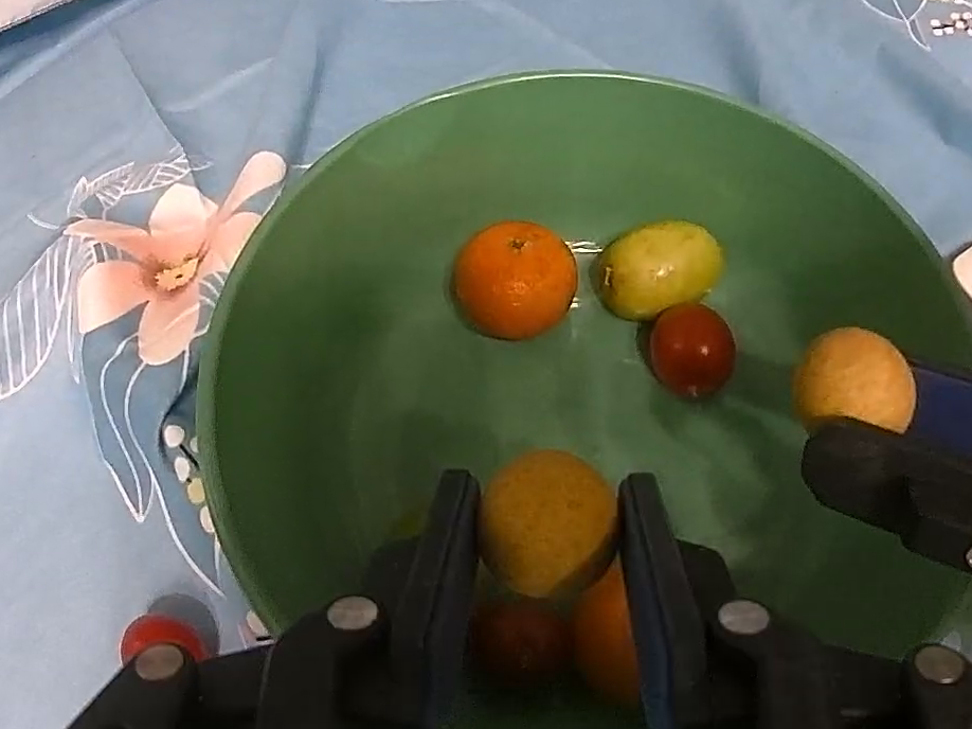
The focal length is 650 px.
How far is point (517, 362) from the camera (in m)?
0.228
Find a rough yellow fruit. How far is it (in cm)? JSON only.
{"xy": [547, 522], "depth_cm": 10.4}
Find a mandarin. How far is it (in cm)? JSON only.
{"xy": [516, 279], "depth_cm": 21.4}
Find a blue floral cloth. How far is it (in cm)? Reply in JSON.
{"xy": [27, 146], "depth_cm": 27.7}
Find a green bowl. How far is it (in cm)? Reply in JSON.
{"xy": [302, 316], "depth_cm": 17.8}
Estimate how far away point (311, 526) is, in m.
0.161
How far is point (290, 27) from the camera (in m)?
0.296
